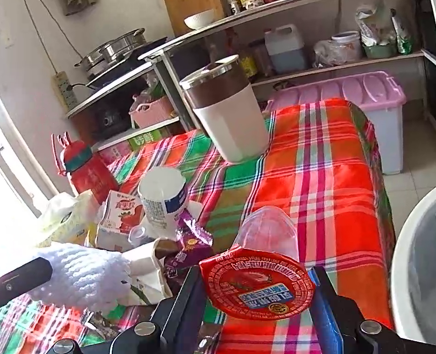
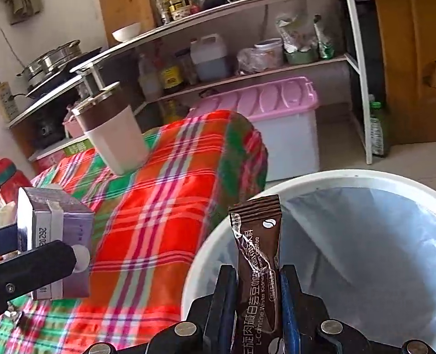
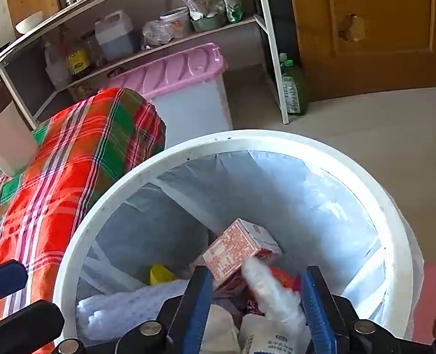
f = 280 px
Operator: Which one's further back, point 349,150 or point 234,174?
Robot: That's point 349,150.
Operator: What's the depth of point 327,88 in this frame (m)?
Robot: I'd say 1.103 m.
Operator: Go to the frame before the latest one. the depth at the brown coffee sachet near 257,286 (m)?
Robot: About 0.106 m.
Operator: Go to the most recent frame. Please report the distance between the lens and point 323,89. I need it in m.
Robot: I'd estimate 1.106 m.
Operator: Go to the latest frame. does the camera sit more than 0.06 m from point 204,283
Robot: yes
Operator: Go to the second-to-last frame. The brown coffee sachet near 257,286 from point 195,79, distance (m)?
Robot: roughly 1.317 m
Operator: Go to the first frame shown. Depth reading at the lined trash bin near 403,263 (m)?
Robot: It's roughly 0.158 m from the lens.
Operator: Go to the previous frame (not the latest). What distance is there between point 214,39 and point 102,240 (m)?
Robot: They're about 1.097 m apart.
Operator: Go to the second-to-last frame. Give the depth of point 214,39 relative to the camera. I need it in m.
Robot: Roughly 1.157 m.
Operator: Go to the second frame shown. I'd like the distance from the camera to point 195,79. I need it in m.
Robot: The depth is 1.311 m.
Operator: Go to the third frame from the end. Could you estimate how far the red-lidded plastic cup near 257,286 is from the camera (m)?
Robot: Approximately 0.098 m.
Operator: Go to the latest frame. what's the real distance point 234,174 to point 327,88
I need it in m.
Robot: It comes to 1.030 m.
